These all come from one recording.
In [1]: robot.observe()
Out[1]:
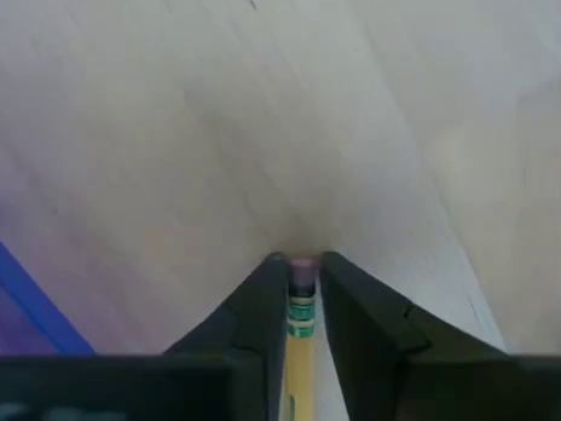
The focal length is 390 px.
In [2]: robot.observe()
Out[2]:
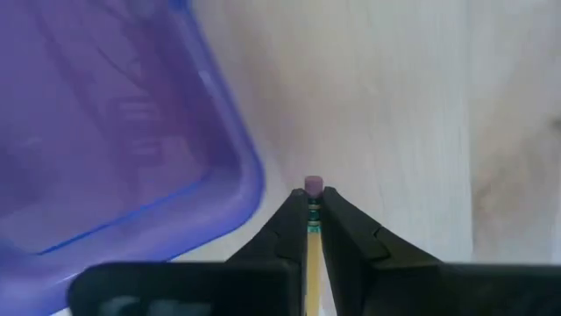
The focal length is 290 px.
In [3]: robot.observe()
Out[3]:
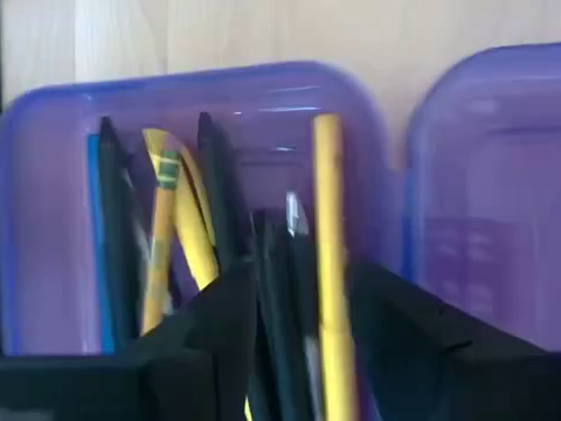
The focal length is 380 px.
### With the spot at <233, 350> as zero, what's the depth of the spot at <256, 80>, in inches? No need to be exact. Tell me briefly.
It's 3 inches farther away.

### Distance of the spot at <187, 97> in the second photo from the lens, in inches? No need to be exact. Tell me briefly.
Its depth is about 5 inches.

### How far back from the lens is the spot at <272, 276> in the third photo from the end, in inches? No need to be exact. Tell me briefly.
About 3 inches.

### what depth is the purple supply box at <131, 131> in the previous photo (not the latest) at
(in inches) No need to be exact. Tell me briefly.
5 inches or so.

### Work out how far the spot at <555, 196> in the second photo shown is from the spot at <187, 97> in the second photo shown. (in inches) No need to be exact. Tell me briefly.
The distance is about 8 inches.

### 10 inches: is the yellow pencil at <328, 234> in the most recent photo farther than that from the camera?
No

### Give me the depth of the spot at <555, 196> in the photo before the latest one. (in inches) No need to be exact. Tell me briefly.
About 6 inches from the camera.

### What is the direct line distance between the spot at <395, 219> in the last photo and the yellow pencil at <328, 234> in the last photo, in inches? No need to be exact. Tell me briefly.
Roughly 1 inch in a straight line.

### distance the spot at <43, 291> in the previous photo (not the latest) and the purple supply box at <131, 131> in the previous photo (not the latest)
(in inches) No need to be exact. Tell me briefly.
My estimate is 4 inches.

